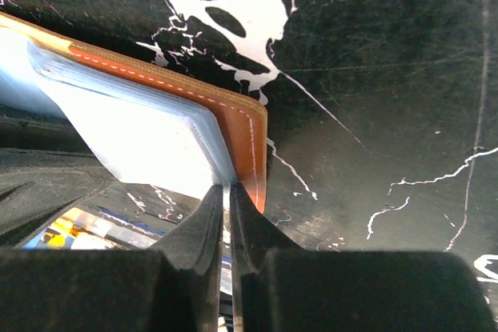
**Question:** From the tips of the fingers, how far is it to the leather? Give it in mm. No need to be exact. Reply in plain English.
**Answer:** Close to 60 mm.

